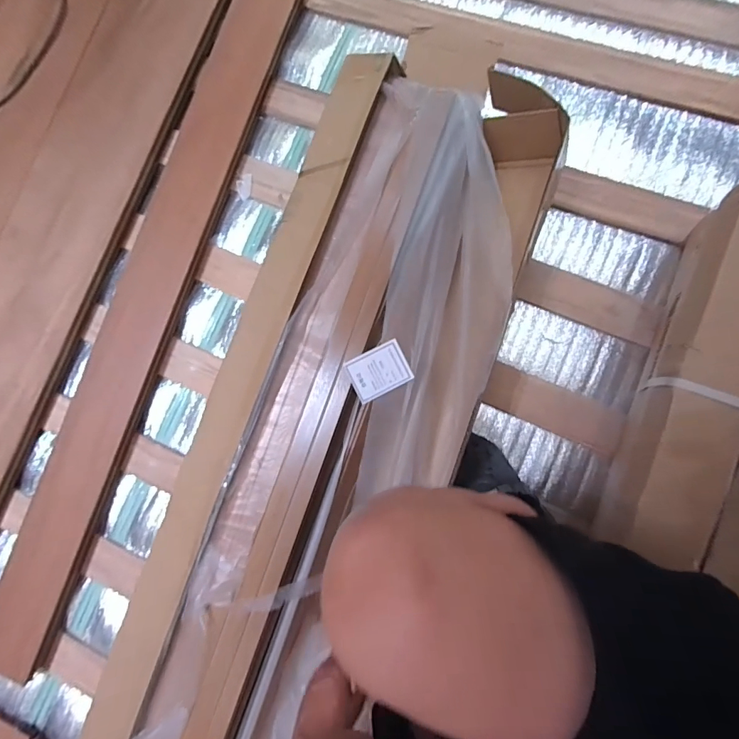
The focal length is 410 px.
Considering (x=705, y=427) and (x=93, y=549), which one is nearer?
(x=705, y=427)

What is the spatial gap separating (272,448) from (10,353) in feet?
2.133

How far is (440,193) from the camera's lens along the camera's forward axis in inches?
23.10

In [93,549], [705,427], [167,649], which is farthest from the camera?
[93,549]

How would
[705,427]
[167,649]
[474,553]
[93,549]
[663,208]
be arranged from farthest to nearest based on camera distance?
[93,549]
[663,208]
[167,649]
[705,427]
[474,553]

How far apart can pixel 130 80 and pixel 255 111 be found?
0.233 m

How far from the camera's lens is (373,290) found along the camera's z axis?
589 mm

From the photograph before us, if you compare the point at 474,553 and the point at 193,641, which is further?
the point at 193,641

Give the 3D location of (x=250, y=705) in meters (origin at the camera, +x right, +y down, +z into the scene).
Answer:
(-0.170, 0.480, 0.579)

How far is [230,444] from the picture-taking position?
56.3cm

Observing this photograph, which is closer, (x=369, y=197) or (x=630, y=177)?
(x=369, y=197)

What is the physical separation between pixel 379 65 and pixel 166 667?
2.936 feet

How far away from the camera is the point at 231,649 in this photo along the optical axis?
1.828 feet

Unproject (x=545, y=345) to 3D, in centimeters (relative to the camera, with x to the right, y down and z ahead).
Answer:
(31.5, -4.3, 71.6)

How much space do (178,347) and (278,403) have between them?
35.1 cm

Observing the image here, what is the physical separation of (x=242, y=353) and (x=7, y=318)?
60.8cm

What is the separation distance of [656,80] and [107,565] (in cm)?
136.3

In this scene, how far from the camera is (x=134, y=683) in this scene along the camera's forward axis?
55.5 cm

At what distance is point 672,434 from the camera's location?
1.632 ft

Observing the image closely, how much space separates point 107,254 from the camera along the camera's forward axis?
839mm

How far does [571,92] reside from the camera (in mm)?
745

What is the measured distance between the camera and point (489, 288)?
0.587 metres

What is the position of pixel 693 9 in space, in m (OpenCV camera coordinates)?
(0.605, -0.670, 0.748)
